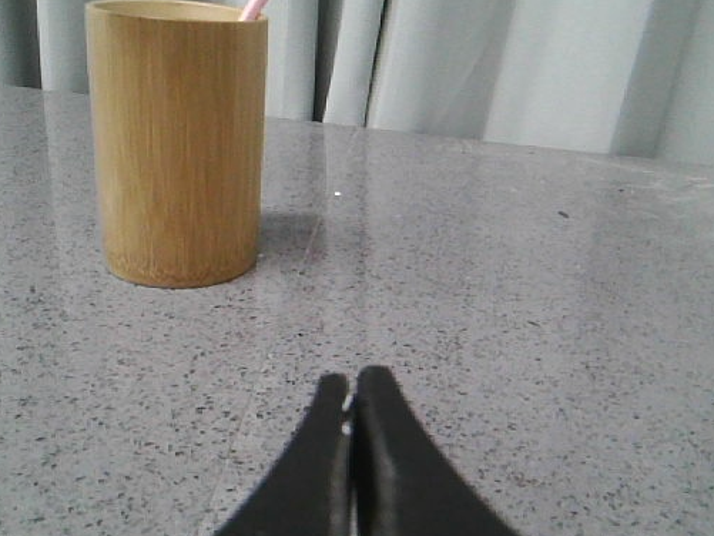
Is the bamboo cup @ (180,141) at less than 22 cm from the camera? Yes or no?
No.
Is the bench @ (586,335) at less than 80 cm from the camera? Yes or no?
Yes.
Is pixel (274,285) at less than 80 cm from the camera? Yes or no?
Yes.
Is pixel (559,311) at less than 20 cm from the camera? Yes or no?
No.
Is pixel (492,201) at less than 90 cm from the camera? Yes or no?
Yes.
